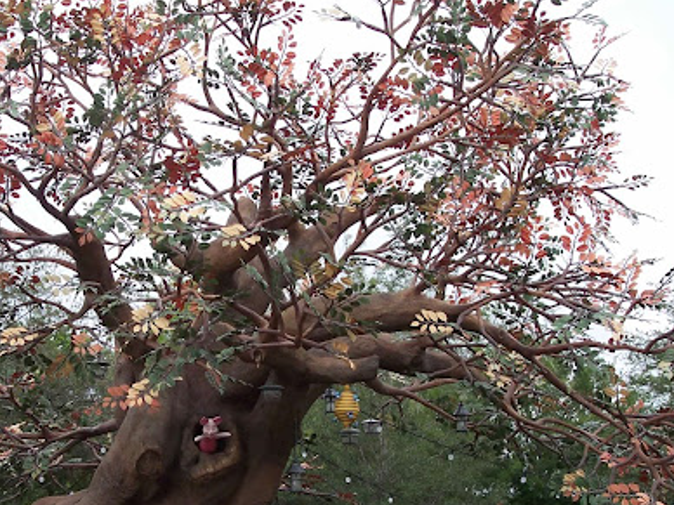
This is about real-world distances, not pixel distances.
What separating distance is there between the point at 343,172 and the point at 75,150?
1.77m

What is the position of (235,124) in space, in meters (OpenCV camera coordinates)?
(-0.72, -0.91, 7.02)

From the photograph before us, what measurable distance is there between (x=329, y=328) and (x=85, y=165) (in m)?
1.94

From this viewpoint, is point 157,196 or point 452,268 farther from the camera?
point 452,268

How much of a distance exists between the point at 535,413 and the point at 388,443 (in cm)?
791

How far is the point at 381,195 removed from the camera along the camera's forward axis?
7138mm

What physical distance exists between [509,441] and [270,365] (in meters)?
2.63

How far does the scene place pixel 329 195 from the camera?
6559mm

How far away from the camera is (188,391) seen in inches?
299

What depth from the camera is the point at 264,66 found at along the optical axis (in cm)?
685

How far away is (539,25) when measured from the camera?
646 cm

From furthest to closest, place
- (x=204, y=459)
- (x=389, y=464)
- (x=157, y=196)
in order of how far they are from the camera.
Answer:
(x=389, y=464), (x=204, y=459), (x=157, y=196)

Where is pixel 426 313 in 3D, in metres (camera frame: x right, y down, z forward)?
(0.58, 0.40, 6.52)

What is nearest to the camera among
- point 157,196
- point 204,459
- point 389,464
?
point 157,196

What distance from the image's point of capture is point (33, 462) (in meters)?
7.87

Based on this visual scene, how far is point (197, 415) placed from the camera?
7550 mm

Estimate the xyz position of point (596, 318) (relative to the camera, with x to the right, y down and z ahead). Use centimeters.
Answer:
(165, 43, 648)

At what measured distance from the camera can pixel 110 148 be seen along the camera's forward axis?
6.65 meters

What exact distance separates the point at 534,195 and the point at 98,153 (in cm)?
322

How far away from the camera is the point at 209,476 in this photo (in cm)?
729

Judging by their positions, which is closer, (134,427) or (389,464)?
(134,427)

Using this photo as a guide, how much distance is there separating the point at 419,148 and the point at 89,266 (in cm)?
244
